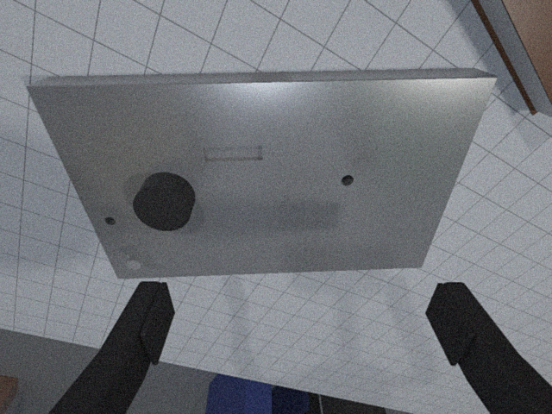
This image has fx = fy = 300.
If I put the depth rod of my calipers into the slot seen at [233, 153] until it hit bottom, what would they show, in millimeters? 4 mm
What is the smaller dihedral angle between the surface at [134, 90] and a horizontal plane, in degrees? 0°
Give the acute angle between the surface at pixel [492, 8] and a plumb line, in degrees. 0°
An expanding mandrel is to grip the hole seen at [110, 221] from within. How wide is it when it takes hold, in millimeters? 6 mm
